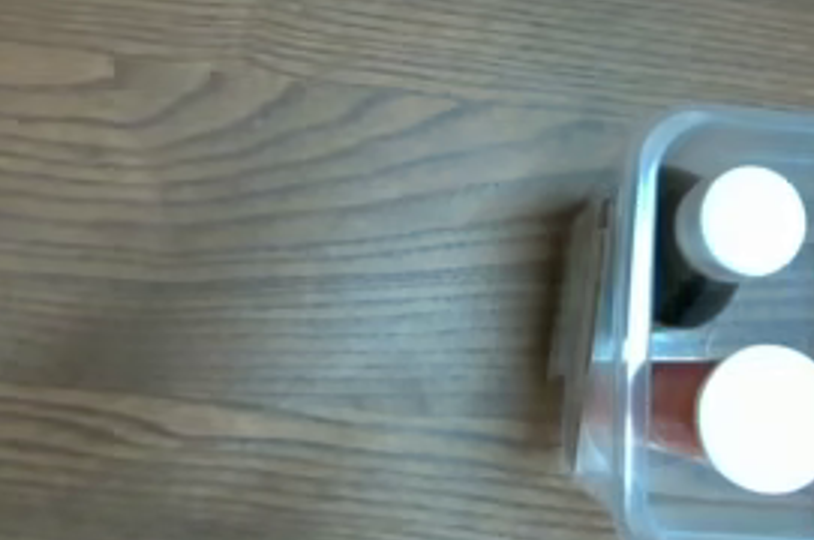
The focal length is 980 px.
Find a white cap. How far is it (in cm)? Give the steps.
Pixel: (767, 403)
Opposite edges: (768, 346), (768, 493)
Size in the image = 493 − 346 = 147 px
Actual size ≈ 3.5 cm
Distance = focal length × actual size ÷ size in the image = 980 × 3.5 ÷ 147 = 23.3 cm
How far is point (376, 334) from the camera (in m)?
0.36
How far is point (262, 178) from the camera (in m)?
0.36
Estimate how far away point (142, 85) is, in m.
0.36
